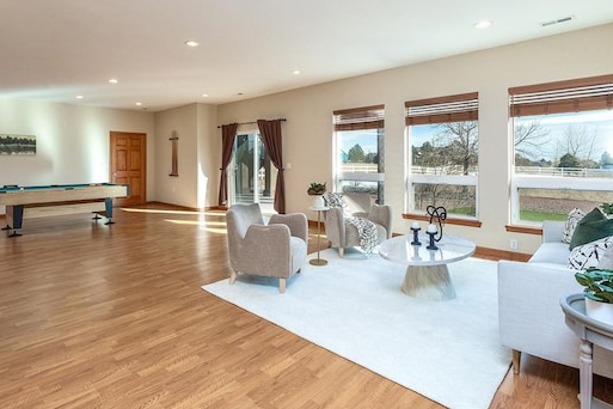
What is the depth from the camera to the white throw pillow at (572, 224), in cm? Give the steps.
Edges: (580, 208), (562, 241)
Physical span across the view ≈ 36.9 cm
Span in pixels = √((580 − 562)² + (241 − 208)²) = 38 px
Focal length ≈ 350 px
Distance from the camera = focal length × physical span / span in pixels = 350 × 36.9 / 38 = 339.9 cm
